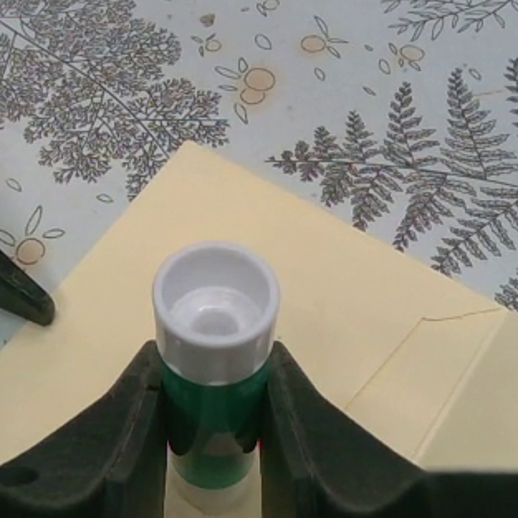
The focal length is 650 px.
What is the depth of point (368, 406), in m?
0.166
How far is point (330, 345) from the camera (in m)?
0.175
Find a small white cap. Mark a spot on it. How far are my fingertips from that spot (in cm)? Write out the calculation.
Where the fingertips would meet: at (216, 357), depth ~ 14.9 cm
Small white cap: at (215, 292), depth ~ 10.2 cm
Ahead = object depth - fingertip depth = 10.2 - 14.9 = -4.7 cm
Right of the fingertips ~ 0.0 cm
Down from the fingertips ~ -1.6 cm
Total distance = sqrt(ahead**2 + right**2 + down**2) = sqrt((-4.7)**2 + 0.0**2 + (-1.6)**2) = 5.0 cm
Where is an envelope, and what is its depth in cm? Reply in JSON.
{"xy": [459, 381], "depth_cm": 16.6}
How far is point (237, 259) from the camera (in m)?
0.103
